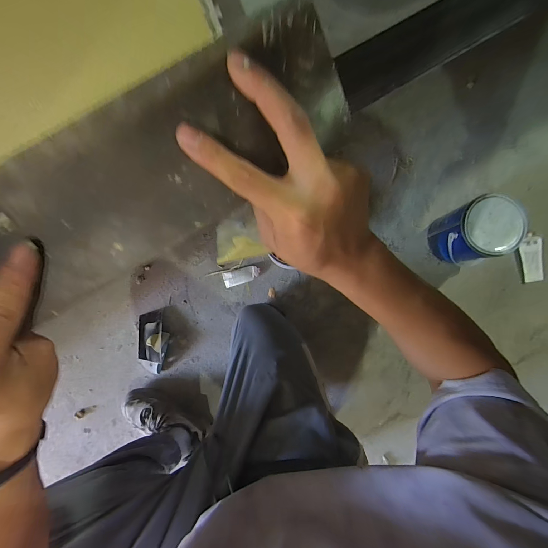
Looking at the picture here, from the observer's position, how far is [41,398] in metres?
0.207

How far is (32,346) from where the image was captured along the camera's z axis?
7.95 inches

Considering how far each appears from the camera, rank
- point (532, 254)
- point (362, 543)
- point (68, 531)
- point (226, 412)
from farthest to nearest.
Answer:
point (532, 254), point (226, 412), point (68, 531), point (362, 543)

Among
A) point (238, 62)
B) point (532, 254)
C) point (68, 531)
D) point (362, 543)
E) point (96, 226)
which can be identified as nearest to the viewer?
point (238, 62)

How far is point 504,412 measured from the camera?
0.765ft

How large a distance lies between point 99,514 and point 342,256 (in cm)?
50.4

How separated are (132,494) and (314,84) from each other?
587 mm

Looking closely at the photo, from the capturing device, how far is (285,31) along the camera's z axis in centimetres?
16.8

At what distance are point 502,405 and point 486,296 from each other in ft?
2.110

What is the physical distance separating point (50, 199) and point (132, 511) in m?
0.464

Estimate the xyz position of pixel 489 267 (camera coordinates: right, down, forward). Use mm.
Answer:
(602, -16, 725)

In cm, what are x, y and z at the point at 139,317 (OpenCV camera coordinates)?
(-38.9, 12.9, 77.6)

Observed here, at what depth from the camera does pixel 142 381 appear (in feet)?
2.472

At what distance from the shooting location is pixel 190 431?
0.665 m

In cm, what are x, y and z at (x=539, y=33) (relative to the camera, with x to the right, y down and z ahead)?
(77.4, -69.6, 78.2)

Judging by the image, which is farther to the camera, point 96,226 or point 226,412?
point 226,412

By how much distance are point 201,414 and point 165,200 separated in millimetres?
722

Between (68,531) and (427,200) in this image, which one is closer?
(68,531)

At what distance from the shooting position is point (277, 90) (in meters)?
0.156

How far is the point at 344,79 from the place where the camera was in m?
0.448

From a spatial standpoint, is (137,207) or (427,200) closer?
(137,207)

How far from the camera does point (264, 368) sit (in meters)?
0.529

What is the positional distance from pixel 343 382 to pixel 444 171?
2.224 feet
